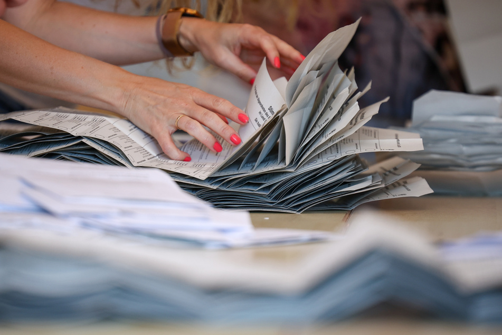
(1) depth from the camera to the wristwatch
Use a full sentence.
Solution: In this image, the depth of the wristwatch is roughly 27.3 inches.
